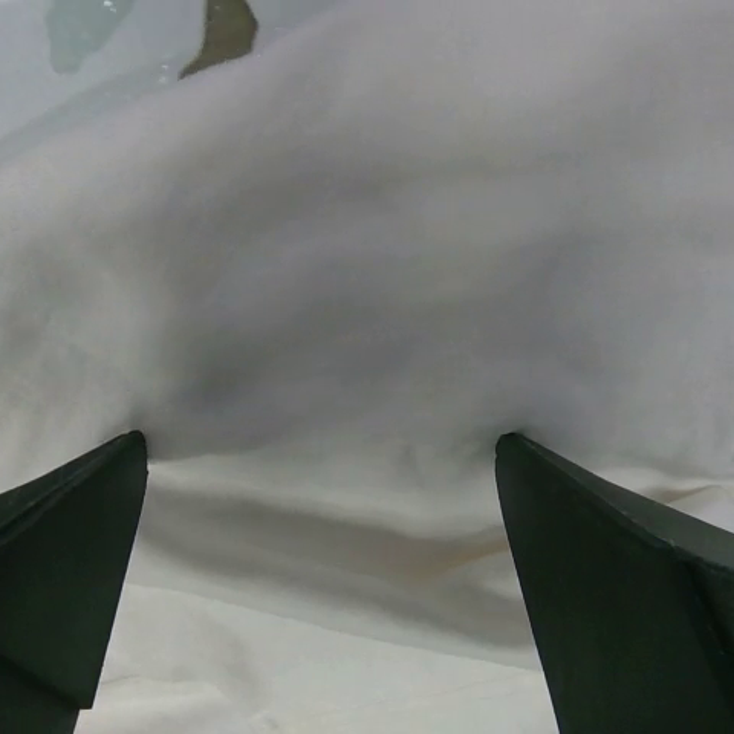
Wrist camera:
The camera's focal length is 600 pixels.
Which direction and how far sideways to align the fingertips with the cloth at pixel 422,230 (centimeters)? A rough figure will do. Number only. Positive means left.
-2
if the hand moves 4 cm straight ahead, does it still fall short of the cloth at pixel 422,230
no
